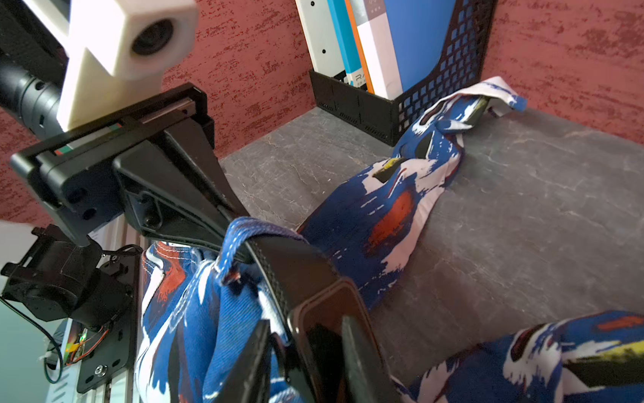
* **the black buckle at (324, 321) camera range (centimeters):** 9.1
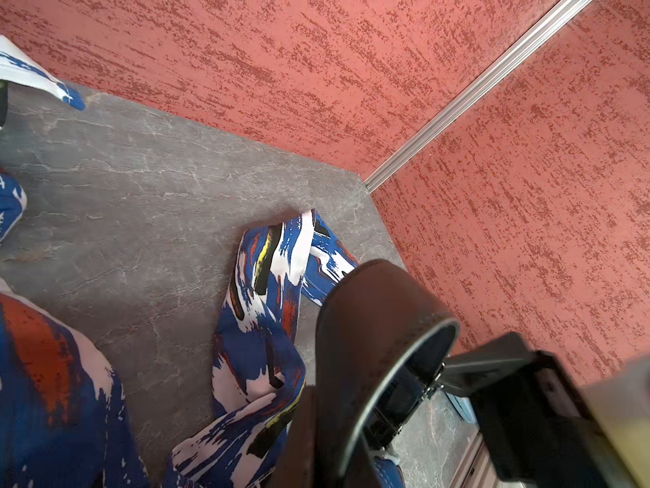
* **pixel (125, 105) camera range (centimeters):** 41.3
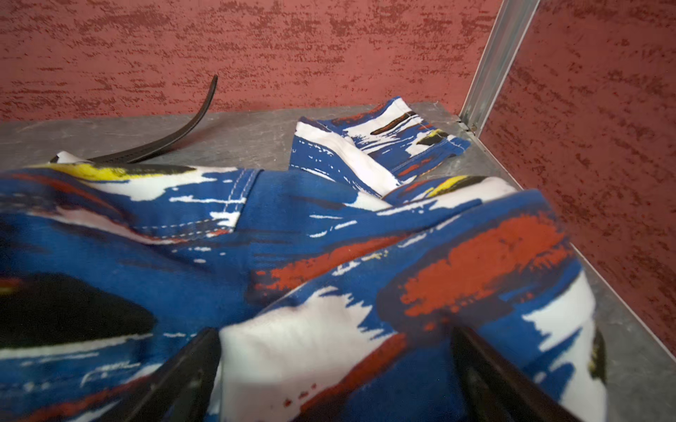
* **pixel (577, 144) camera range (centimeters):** 28.2
